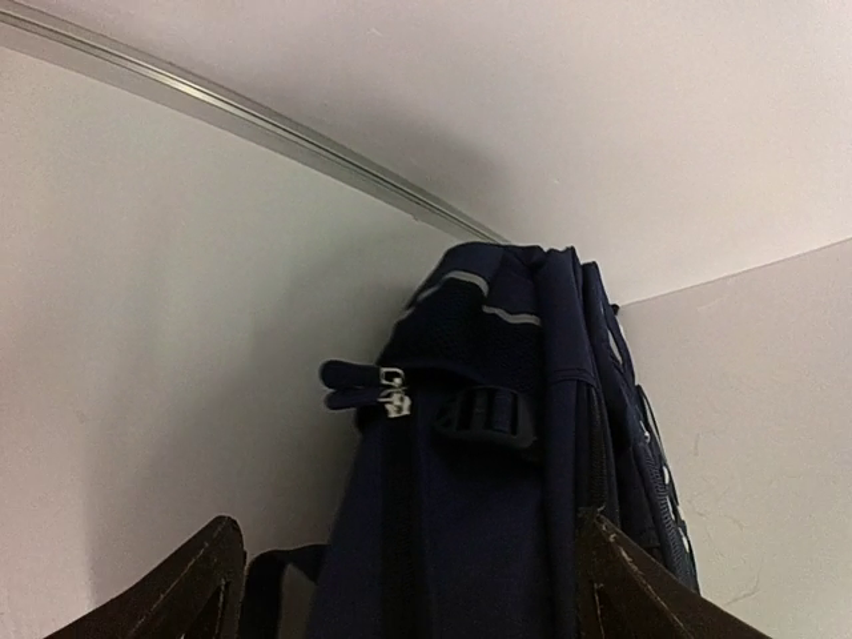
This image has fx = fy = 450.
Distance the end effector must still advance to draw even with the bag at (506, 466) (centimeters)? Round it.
6 centimeters
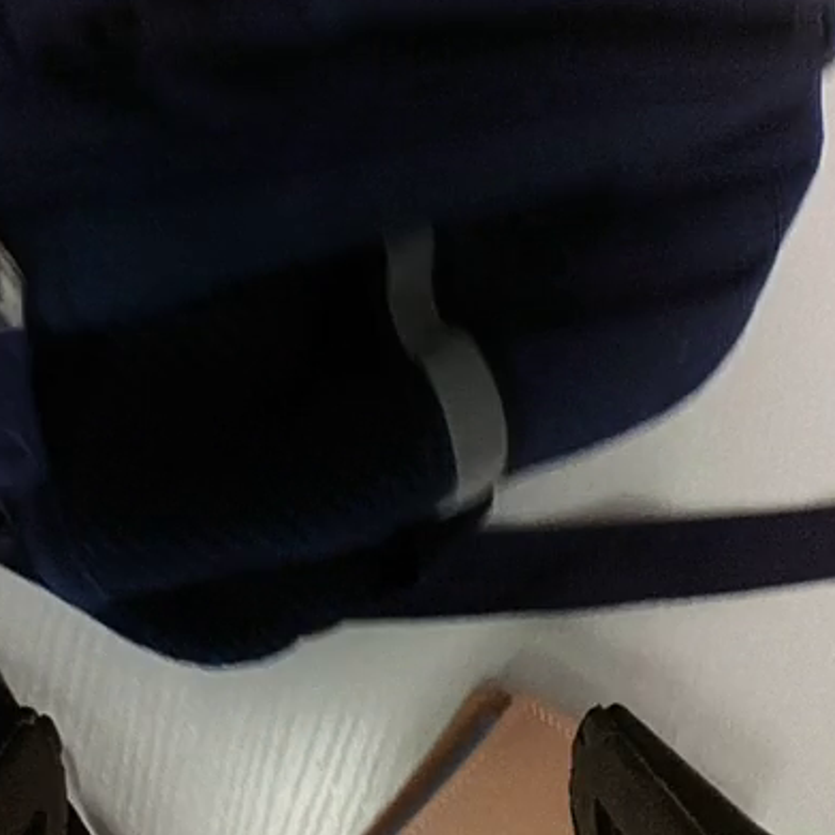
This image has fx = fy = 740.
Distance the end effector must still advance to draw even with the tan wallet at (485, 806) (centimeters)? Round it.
4 centimeters
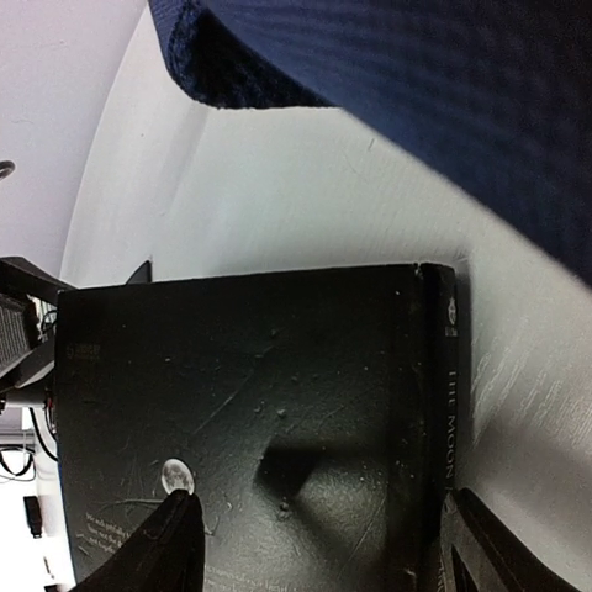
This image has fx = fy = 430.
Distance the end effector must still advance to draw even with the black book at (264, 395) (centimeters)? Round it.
3 centimeters
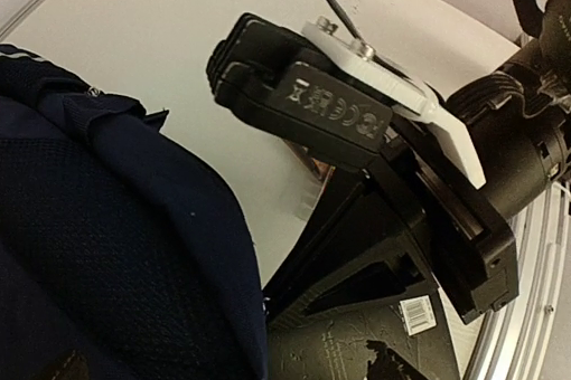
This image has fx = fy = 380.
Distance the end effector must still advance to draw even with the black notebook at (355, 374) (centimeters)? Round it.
13 centimeters
